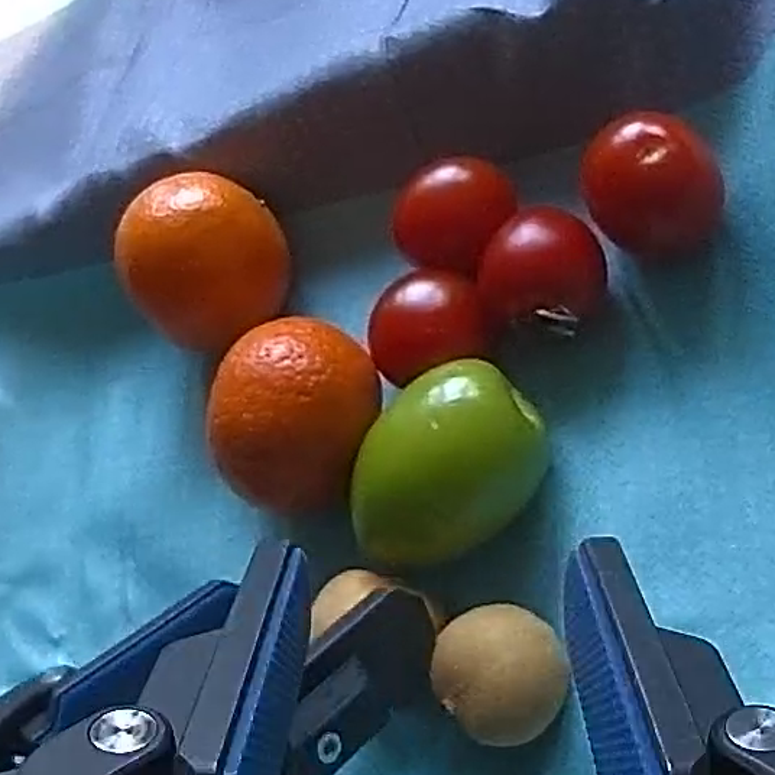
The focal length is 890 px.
Input: Is the green fruit at (459, 454) too wide to fit in the gripper, which opens to 8 centimetres? Answer yes or no.
Output: No.
Input: Getting the orange at (203, 252) to the green fruit at (459, 454) means moving it which way on screen, right or left?
Output: Right.
Input: In the image, going from the green fruit at (459, 454) to the orange at (203, 252), is the direction up or down?
Output: Up.
